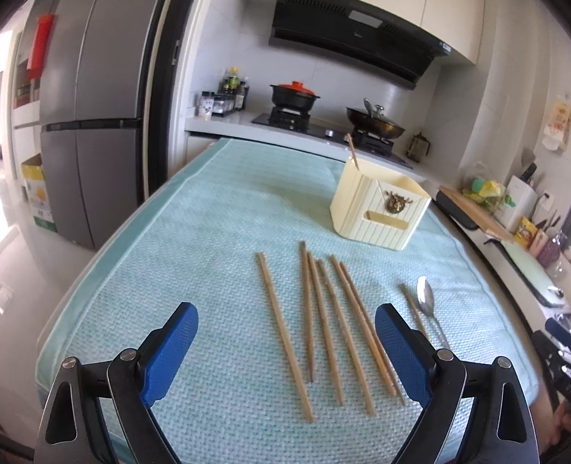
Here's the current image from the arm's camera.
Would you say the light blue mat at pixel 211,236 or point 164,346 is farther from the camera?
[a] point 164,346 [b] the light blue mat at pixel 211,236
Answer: b
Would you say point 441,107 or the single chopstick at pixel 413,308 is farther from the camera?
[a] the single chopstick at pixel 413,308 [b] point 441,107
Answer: b
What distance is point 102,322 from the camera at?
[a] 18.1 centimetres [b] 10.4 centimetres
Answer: a
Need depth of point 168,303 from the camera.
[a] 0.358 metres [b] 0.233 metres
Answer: b
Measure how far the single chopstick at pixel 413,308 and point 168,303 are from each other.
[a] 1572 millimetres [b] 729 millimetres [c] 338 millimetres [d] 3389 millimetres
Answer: c
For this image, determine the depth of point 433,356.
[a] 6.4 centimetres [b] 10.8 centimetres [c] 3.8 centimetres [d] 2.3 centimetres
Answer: a
